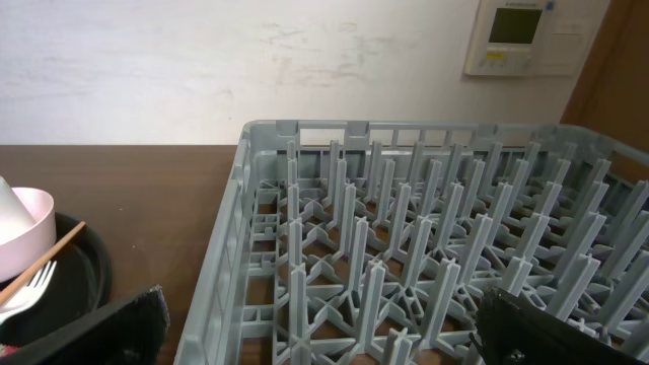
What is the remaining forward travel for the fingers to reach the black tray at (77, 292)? approx. 158 mm
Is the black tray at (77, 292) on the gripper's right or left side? left
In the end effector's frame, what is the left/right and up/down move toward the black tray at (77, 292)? left 227 mm; down 148 mm
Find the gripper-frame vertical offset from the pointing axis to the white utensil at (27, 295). down 140 mm
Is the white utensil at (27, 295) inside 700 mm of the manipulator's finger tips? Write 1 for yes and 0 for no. 1
